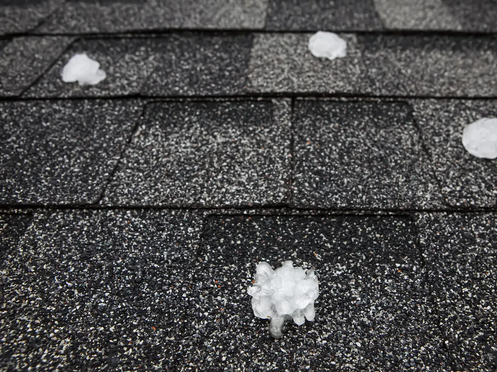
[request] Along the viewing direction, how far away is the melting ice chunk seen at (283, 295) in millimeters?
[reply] 285 millimetres
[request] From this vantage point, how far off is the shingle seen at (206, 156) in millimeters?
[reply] 361 millimetres
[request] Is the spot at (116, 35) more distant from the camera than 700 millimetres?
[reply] no
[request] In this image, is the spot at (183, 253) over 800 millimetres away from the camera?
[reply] no
